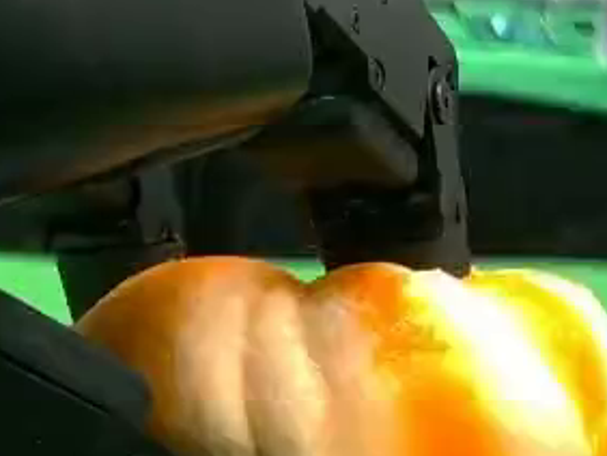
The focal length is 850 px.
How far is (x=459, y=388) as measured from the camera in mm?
125

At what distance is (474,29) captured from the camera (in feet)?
3.21

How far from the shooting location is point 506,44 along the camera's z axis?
0.87 metres

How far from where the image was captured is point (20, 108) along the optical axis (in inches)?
2.63

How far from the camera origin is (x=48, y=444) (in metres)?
0.09

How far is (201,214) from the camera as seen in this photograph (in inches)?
31.85

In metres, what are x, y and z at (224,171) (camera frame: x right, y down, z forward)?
(-0.072, -0.051, 0.796)

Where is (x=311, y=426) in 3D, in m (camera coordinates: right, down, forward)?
(0.001, 0.029, 0.120)

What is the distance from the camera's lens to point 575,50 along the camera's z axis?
2.807ft

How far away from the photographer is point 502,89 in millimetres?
796

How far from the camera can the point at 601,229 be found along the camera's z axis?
2.738 ft

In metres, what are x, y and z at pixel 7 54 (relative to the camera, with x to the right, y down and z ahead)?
(-0.022, -0.013, 0.065)
